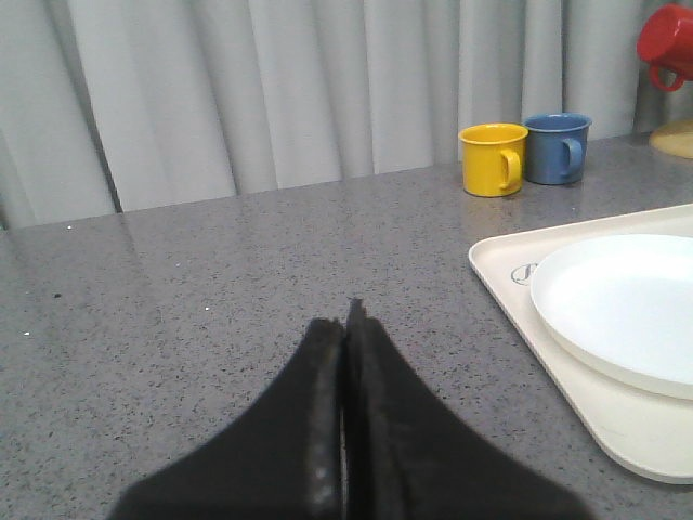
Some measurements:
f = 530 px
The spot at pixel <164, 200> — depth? 719 millimeters
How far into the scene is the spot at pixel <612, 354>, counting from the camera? 358 millimeters
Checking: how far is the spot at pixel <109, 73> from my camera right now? 643 millimeters
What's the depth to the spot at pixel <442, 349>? 385 millimeters
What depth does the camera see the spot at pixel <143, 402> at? 372 millimeters
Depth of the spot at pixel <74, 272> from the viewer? 572 millimeters
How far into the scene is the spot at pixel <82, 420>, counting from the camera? 362 millimeters
